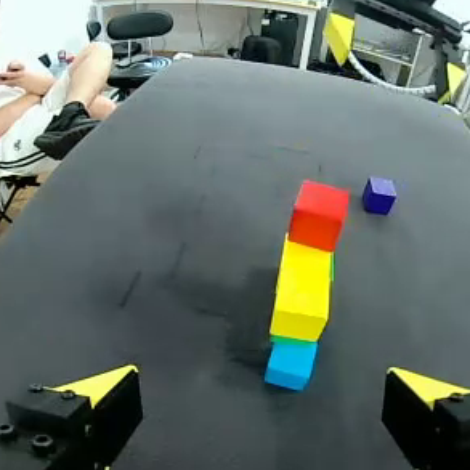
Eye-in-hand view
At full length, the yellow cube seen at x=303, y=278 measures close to 6 centimetres.
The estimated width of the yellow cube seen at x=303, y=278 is 3 centimetres.
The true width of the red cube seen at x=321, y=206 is 3 centimetres.
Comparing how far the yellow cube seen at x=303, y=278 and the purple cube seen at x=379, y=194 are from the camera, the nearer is the yellow cube.
